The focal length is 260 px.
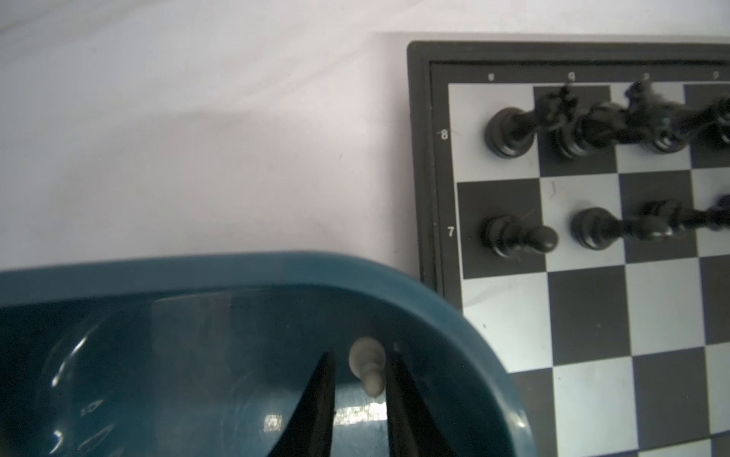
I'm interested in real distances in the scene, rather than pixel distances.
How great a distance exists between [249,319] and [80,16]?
0.137 m

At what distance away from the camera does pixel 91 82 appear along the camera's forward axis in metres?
0.106

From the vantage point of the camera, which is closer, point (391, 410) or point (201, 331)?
point (391, 410)

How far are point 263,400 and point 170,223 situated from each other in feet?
0.260

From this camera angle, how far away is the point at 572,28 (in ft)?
0.427

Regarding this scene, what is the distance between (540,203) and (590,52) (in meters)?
0.064

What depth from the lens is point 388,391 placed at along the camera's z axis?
0.286ft

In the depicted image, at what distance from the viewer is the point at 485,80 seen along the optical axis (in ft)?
0.335

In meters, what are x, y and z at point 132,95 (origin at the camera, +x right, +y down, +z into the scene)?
(-0.096, -0.050, 0.107)

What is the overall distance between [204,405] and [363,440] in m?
0.067

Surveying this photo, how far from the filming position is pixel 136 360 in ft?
0.333

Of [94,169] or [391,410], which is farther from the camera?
[94,169]

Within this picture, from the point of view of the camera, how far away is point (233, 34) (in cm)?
11.2

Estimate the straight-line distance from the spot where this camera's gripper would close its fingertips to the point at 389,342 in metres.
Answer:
0.020

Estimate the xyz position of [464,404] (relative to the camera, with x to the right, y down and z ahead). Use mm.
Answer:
(26, 43, 65)

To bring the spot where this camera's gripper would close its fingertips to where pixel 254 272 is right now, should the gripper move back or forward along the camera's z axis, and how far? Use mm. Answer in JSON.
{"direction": "back", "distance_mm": 46}

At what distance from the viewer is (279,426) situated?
4.20 inches

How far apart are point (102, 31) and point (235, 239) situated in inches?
3.85

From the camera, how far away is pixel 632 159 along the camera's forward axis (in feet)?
0.355

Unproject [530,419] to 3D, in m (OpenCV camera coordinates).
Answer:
(0.067, 0.073, 0.102)

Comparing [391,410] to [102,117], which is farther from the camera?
[102,117]

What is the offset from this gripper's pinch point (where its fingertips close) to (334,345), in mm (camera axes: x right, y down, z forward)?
(-11, -2, 15)

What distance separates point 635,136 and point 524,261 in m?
0.051

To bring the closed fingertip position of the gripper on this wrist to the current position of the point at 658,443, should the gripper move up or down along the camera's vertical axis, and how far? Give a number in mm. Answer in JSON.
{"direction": "down", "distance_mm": 35}

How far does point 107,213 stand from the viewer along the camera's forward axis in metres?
0.105
